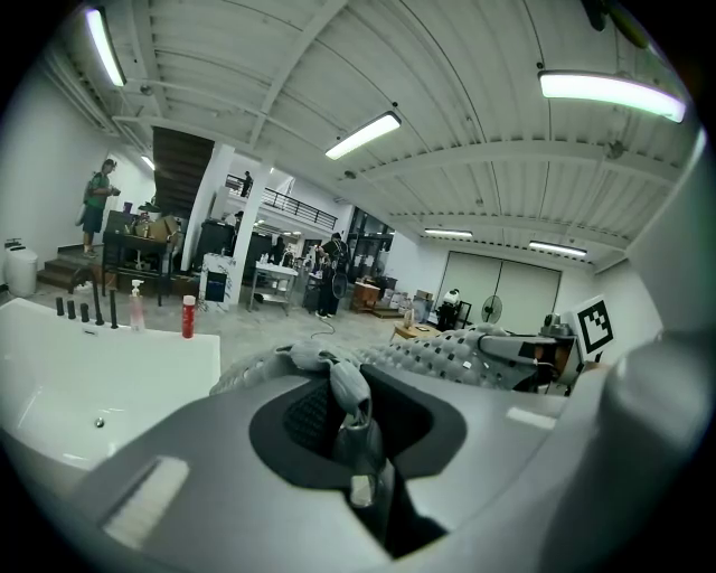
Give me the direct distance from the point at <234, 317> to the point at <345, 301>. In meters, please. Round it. Just about 2.84 m.
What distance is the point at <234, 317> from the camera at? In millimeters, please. That's 2142 mm.
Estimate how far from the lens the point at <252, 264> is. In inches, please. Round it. The camera is 112 in from the point at <252, 264>.
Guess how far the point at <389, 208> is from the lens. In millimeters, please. I'd estimate 4293 mm.
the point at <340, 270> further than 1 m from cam yes
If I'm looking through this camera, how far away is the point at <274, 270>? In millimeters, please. The camera is 2620 mm from the point at <274, 270>.
